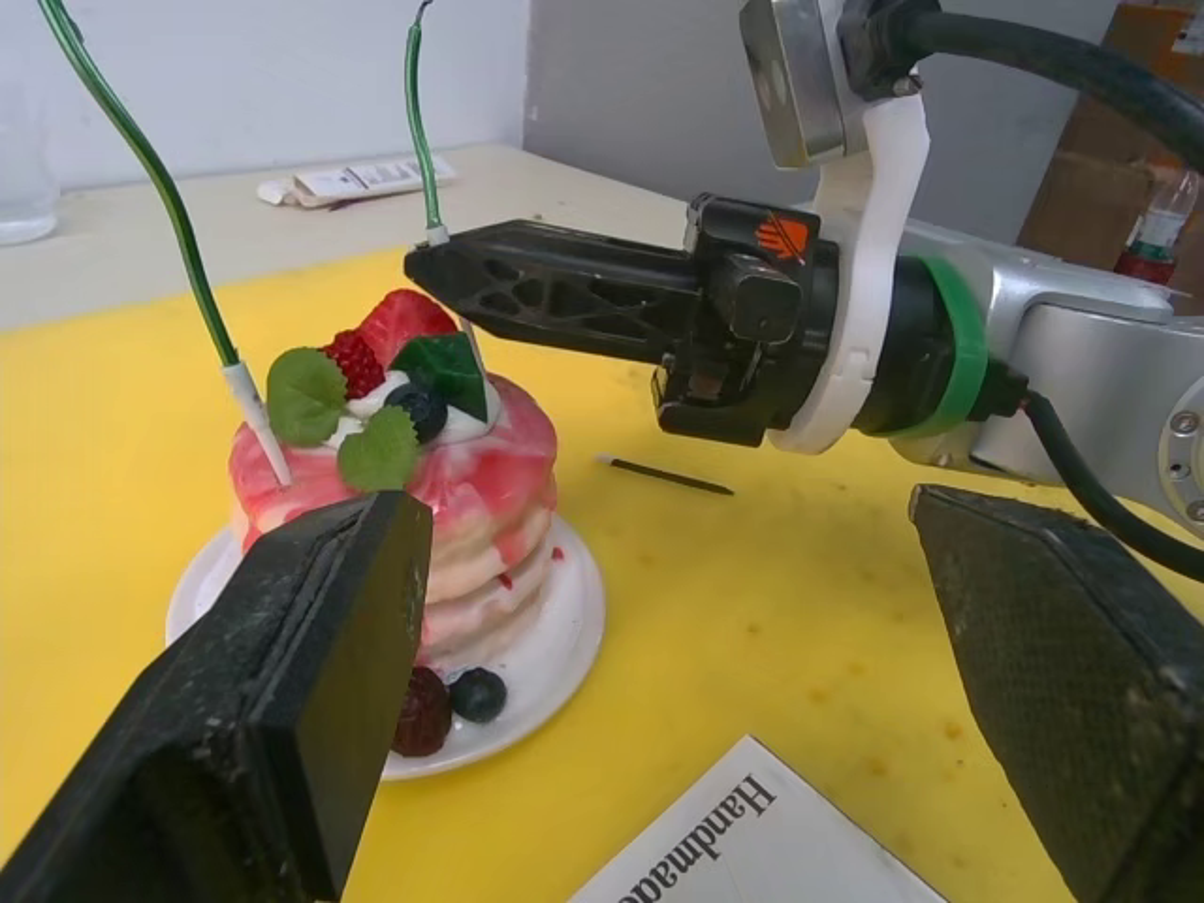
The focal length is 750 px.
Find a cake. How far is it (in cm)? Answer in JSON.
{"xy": [358, 405], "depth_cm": 17.3}
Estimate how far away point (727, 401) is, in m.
0.189
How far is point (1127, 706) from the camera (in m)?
0.061
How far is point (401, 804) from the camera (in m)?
0.178
